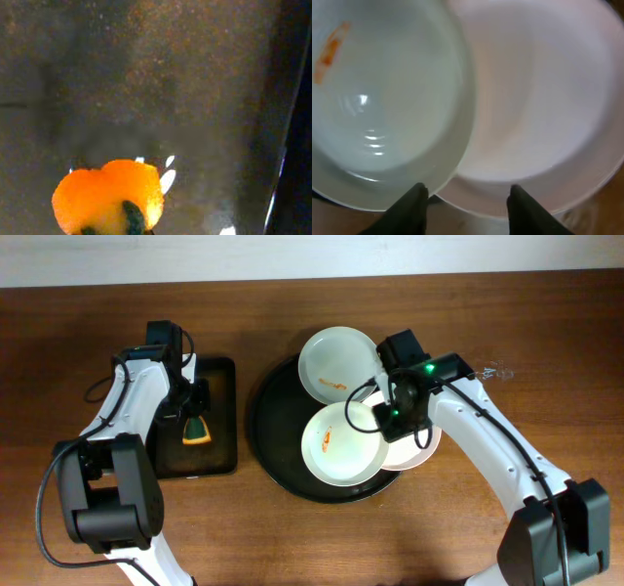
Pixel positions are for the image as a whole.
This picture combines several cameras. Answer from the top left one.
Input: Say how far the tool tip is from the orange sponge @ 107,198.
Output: Around 1.4 centimetres, I'd say.
